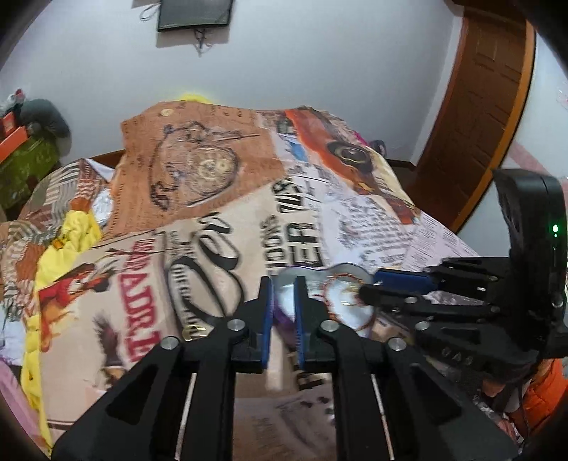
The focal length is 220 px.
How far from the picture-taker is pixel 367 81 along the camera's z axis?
1239mm

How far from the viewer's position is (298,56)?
3.360 ft

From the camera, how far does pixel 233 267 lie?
243 millimetres

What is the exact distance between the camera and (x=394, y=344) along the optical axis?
0.206 ft

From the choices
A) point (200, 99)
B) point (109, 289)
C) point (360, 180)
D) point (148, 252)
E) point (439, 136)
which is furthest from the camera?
point (439, 136)

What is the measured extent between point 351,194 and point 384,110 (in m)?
1.531

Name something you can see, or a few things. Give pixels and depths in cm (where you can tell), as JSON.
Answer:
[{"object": "wooden door", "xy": [476, 117]}, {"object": "tin", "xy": [341, 273], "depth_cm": 20.6}]

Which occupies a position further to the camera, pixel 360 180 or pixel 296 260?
pixel 360 180

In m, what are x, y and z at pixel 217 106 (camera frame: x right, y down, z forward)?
(-0.223, -0.405, 0.620)

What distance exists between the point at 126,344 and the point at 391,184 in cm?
70.7

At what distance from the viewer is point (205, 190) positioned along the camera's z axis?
0.433 m

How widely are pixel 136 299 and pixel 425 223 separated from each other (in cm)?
43.7

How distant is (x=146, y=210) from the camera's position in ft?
1.282

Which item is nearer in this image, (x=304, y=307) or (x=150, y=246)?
(x=304, y=307)

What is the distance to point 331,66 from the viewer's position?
3.652 ft

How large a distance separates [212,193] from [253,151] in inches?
5.25

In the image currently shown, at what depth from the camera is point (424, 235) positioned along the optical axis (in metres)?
0.305

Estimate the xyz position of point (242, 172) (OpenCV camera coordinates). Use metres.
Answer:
(-0.089, -0.119, 0.450)
